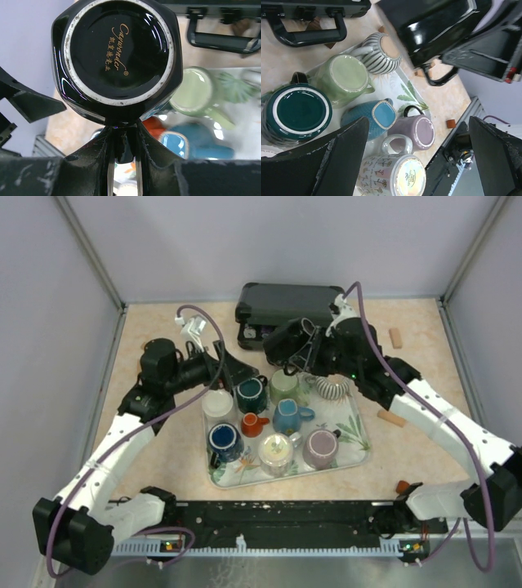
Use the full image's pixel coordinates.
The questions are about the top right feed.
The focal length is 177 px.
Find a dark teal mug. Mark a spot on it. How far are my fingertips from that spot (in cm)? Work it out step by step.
Where the fingertips would meet: at (418, 121), depth ≈ 14.9 cm
Dark teal mug: at (297, 110), depth ≈ 24.6 cm
Ahead = object depth − fingertip depth = 24.6 − 14.9 = 9.7 cm
Right of the fingertips ≈ -17.0 cm
Down from the fingertips ≈ -0.2 cm
Straight-line distance = √(ahead² + right² + down²) = √(9.7² + (-17.0)² + (-0.2)²) = 19.6 cm
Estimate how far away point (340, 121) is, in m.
0.365
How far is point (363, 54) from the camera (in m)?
0.395
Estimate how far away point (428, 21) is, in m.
0.164
